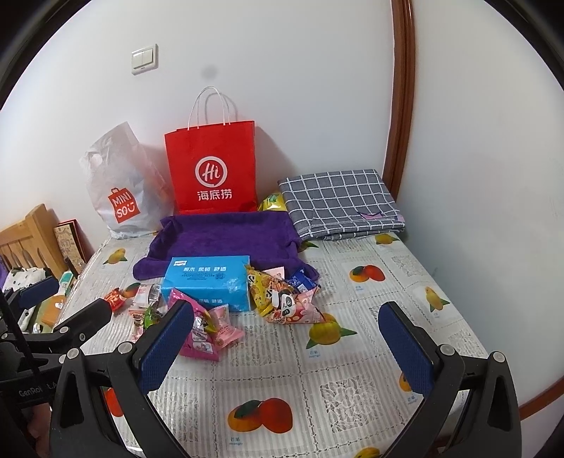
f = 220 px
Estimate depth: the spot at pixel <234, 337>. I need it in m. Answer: 0.298 m
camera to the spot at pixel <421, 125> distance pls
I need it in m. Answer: 0.513 m
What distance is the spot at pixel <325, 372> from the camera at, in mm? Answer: 265 mm
